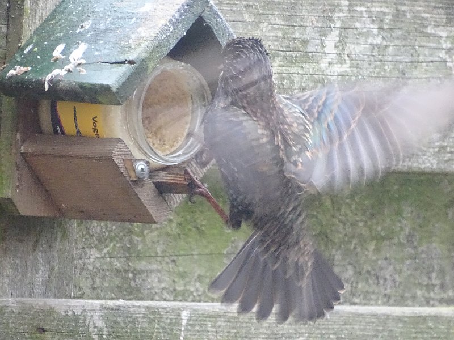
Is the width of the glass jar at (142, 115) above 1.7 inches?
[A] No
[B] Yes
B
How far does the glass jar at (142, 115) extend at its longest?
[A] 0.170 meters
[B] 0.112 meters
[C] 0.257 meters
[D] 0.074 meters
B
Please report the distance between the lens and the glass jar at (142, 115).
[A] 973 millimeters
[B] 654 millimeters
B
